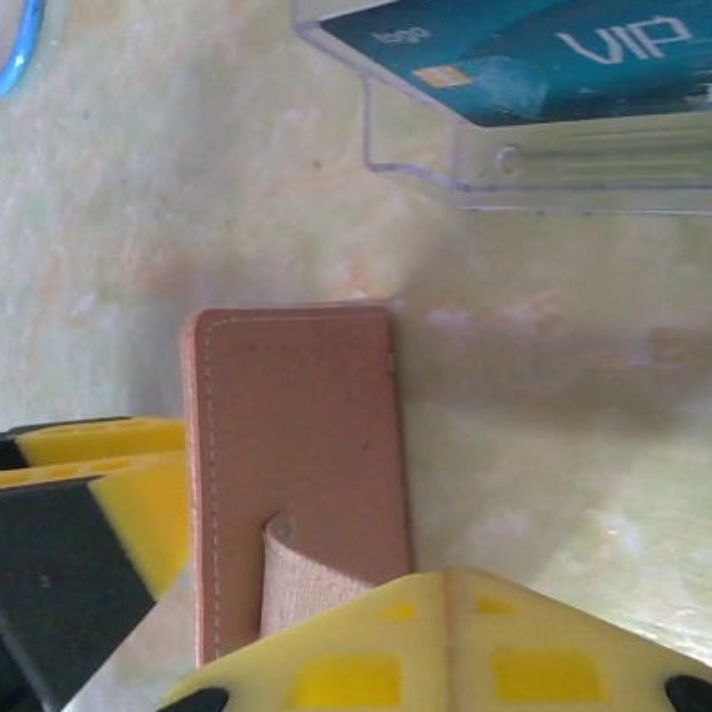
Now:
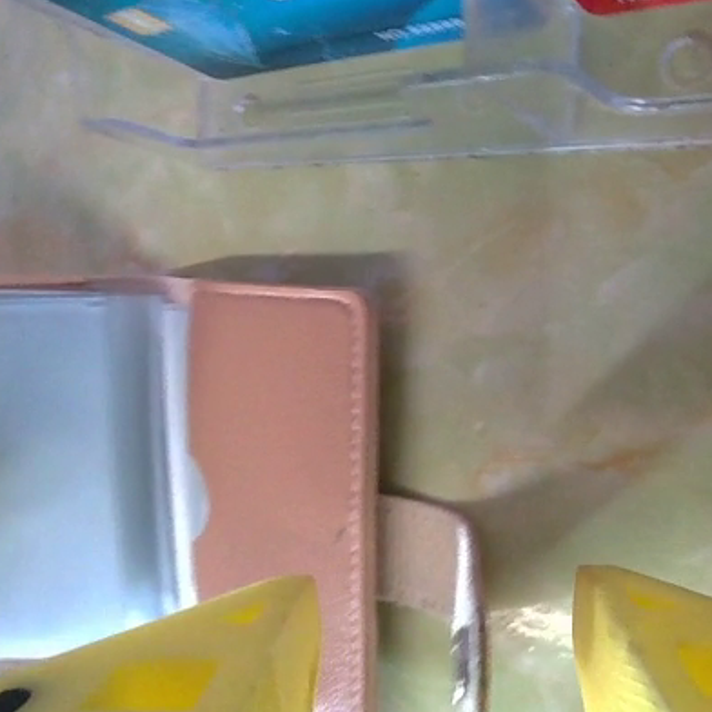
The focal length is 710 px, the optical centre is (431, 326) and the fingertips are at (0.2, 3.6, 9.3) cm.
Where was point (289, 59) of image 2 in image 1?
[572, 113]
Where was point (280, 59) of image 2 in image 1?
[563, 113]
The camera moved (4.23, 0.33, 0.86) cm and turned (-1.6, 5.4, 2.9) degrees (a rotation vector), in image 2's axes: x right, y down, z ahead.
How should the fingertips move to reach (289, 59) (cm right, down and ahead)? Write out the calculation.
Same point in image 1: (572, 113)
Lens distortion: small
Without the rotation = (572, 113) rotated by (1.6, -5.4, -2.9) degrees = (493, 89)
Shift in x = 493 - 289 = 204 px
Pixels from centre = 493 - 431 = 62 px
Depth = (focal length * move right - pixels from centre * move ahead) / shift = (710 * 4.23 - 62 * 0.86) / 204 = (3003.3 - 53.32) / 204 = 2949.98 / 204 = 14.5 cm
Right of the camera = (x - centre x) * depth / focal length = (289 - 431) * 14.5 / 710 = -2.9 cm
Down from the camera = (y - centre y) * depth / focal length = (59 - 326) * 14.5 / 710 = -5.5 cm
Offset = (right, down, depth) - fingertips = (-2.9, -5.5, 14.5) - (0.2, 3.6, 9.3) = (-3.1, -9.1, 5.2) cm
Between the fingers? no
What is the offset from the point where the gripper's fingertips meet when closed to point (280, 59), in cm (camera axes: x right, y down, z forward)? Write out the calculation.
Same point in image 1: (563, 113)
Lens distortion: small
Without the rotation = (563, 113) rotated by (1.6, -5.4, -2.9) degrees = (484, 89)
Shift in x = 484 - 280 = 204 px
Pixels from centre = 484 - 431 = 53 px
Depth = (focal length * move right - pixels from centre * move ahead) / shift = (710 * 4.23 - 53 * 0.86) / 204 = (3003.3 - 45.58) / 204 = 2957.72 / 204 = 14.5 cm
Right of the camera = (x - centre x) * depth / focal length = (280 - 431) * 14.5 / 710 = -3.1 cm
Down from the camera = (y - centre y) * depth / focal length = (59 - 326) * 14.5 / 710 = -5.5 cm
Offset = (right, down, depth) - fingertips = (-3.1, -5.5, 14.5) - (0.2, 3.6, 9.3) = (-3.3, -9.1, 5.2) cm
Between the fingers? no
